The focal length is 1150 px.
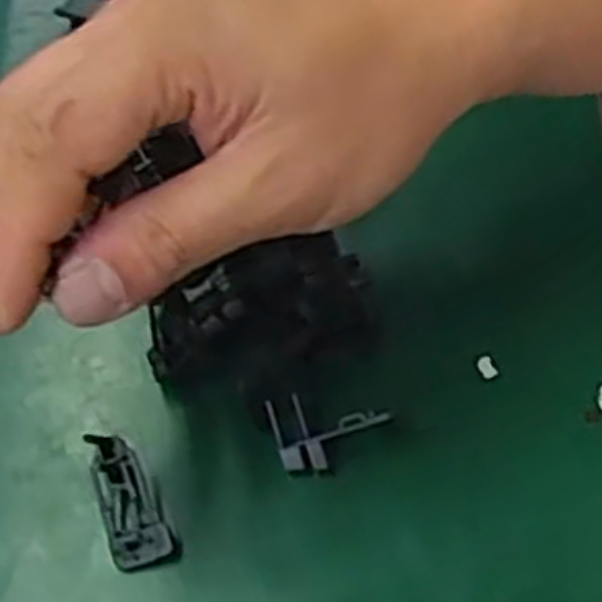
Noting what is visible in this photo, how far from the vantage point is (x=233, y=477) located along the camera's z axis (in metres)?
0.385

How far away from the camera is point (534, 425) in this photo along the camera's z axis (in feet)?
1.269

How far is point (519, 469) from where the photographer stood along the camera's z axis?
381 mm

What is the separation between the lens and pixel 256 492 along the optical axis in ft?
1.253

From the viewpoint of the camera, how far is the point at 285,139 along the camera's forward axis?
0.310 meters

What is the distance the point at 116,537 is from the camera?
1.217ft

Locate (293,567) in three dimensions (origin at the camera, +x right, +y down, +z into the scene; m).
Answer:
(-0.002, 0.085, 0.367)

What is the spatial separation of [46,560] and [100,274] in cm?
11.4

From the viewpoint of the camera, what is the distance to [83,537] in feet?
1.238

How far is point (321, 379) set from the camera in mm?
398

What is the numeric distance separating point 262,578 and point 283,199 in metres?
0.126

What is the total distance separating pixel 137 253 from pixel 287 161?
0.047m

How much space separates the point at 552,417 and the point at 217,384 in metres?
0.115

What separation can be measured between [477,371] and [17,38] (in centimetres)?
25.2

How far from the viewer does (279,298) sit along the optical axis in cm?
40.7

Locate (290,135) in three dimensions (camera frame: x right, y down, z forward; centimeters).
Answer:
(-0.3, -4.4, 31.0)

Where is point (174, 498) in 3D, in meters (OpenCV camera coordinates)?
(-0.041, 0.065, 0.382)
